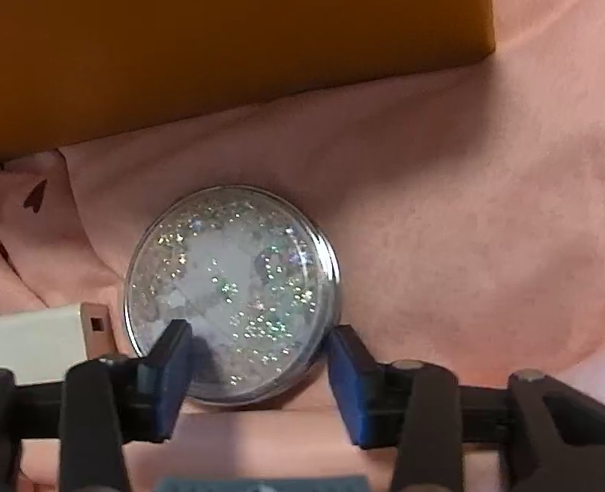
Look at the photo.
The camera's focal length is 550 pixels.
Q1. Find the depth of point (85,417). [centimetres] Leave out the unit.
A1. 7.6

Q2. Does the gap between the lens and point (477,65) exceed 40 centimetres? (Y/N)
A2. N.

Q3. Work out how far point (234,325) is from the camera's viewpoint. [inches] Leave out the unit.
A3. 6.8

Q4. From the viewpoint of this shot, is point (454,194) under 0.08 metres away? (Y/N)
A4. N.

